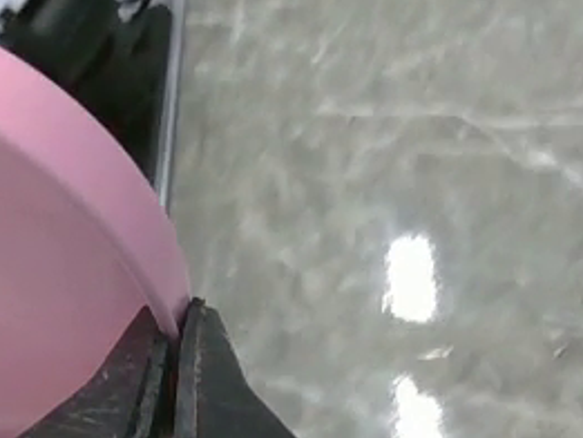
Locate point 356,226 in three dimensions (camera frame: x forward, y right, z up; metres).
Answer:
(0.573, 0.040, -0.005)

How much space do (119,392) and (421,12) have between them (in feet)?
1.88

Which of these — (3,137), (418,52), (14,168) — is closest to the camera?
(3,137)

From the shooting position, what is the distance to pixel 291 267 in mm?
577

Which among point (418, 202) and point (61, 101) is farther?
point (418, 202)

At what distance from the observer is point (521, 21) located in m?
0.59

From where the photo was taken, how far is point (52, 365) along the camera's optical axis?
0.17 meters

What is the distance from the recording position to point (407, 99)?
0.60 metres

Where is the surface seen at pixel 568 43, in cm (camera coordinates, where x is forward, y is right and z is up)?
(57.2, 17.4, 11.1)

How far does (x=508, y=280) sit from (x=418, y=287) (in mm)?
52

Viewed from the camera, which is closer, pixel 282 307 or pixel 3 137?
pixel 3 137

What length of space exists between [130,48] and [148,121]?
7.0 centimetres

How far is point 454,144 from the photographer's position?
1.873 ft

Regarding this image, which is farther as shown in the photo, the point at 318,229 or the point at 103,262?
the point at 318,229

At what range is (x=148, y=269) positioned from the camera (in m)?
0.13

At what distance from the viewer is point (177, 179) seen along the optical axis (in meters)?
0.66

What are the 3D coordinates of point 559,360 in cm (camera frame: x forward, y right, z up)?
(47.9, 14.1, -7.5)

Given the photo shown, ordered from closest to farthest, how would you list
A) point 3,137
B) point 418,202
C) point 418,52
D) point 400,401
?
point 3,137 < point 400,401 < point 418,202 < point 418,52

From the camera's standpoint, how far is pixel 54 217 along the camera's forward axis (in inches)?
5.56

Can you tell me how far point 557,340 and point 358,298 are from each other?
120mm

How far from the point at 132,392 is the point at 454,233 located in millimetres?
454

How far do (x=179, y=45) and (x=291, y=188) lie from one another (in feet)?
0.64

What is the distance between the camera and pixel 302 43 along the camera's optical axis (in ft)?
2.20
